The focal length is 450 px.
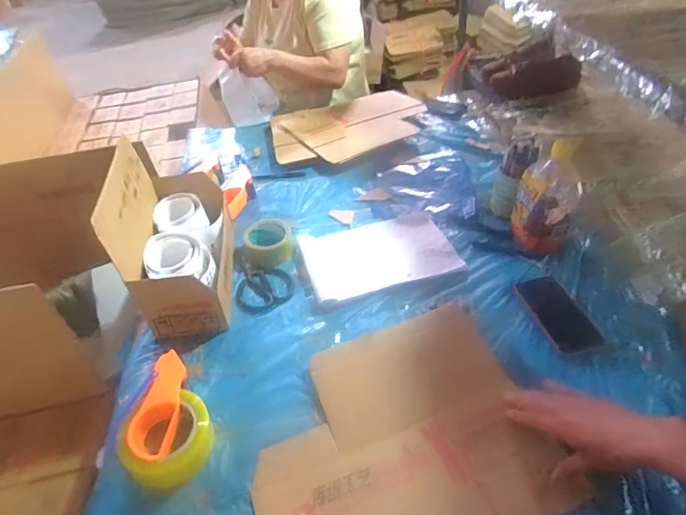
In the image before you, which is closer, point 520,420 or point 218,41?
point 520,420

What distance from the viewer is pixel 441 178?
3.569 ft

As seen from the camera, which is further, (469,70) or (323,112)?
(469,70)

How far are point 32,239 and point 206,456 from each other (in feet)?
2.38

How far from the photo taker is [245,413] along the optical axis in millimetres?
650

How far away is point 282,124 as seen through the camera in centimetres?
129.9

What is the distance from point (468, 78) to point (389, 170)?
677 millimetres

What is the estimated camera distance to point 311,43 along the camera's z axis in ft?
4.66

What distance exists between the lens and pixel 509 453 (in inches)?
23.14

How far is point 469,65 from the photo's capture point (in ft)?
5.10

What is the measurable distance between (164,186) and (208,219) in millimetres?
110

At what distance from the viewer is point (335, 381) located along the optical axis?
0.66 metres

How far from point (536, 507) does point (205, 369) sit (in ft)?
1.63

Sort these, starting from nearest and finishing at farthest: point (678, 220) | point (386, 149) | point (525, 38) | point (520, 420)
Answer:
point (520, 420) → point (678, 220) → point (386, 149) → point (525, 38)

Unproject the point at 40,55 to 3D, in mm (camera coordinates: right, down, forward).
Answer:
(-1395, -930, 2066)

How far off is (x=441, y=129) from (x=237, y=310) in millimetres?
825

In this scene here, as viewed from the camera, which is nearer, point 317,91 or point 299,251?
point 299,251

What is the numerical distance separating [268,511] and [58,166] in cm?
85.7

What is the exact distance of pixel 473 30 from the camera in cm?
250.9

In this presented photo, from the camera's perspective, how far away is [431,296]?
79.6cm

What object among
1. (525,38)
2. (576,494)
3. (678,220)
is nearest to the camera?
(576,494)

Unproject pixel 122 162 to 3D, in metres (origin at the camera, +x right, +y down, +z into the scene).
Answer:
(-0.363, -0.156, 0.737)

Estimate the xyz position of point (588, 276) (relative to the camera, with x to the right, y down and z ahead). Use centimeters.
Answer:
(43.8, 3.4, 79.7)
